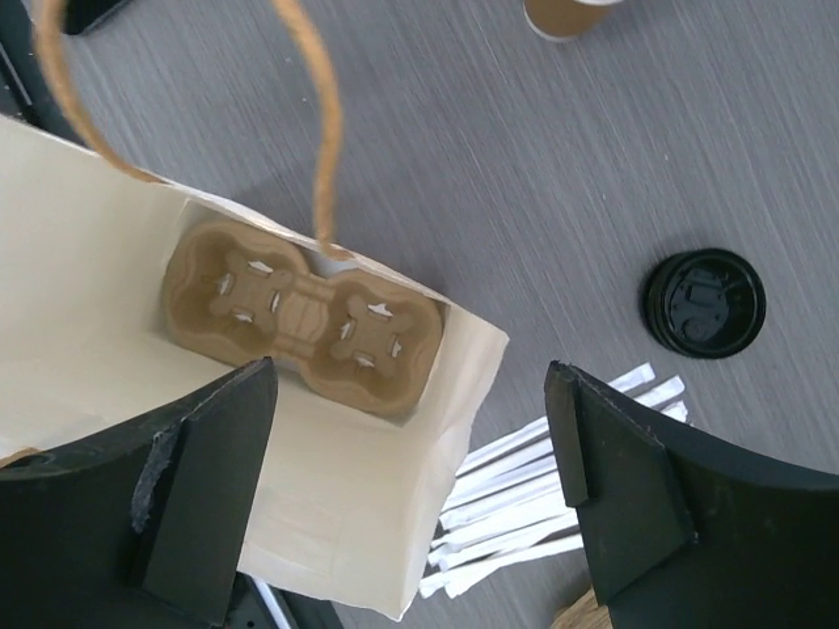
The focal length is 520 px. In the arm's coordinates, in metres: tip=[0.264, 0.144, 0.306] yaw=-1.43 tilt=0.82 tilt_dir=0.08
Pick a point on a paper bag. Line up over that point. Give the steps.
Paper bag: pixel (331, 547)
Going straight down, the gripper lands at: (397, 316)
Gap right in the image ≈ -0.031 m
Gap up in the image ≈ -0.081 m
Image right, in the arm's axes = (cos(yaw), sin(yaw)) = (cos(-1.43), sin(-1.43)) = (0.140, -0.990)
Image up, in the arm's axes = (-sin(yaw), cos(yaw)) = (0.990, 0.140)
Move = gap right * image right + gap up * image up = -0.031 * (0.140, -0.990) + (-0.081) * (0.990, 0.140) = (-0.085, 0.019) m
Target = tip + move = (0.264, 0.144) + (-0.085, 0.019) = (0.179, 0.163) m
Distance to move = sqrt((-0.085)^2 + 0.019^2) = 0.087 m
Lined up to begin with (within 0.02 m)? 0.087 >= 0.02, so no
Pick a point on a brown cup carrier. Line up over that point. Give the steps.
Brown cup carrier: pixel (245, 300)
Going straight down, the gripper lands at: (397, 316)
Gap right in the image ≈ -0.130 m
Gap up in the image ≈ 0.012 m
Image right, in the arm's axes = (cos(yaw), sin(yaw)) = (cos(-1.43), sin(-1.43)) = (0.140, -0.990)
Image up, in the arm's axes = (-sin(yaw), cos(yaw)) = (0.990, 0.140)
Move = gap right * image right + gap up * image up = -0.130 * (0.140, -0.990) + 0.012 * (0.990, 0.140) = (-0.006, 0.130) m
Target = tip + move = (0.264, 0.144) + (-0.006, 0.130) = (0.258, 0.274) m
Distance to move = sqrt((-0.006)^2 + 0.130^2) = 0.130 m
Lined up to begin with (within 0.02 m)? 0.130 >= 0.02, so no
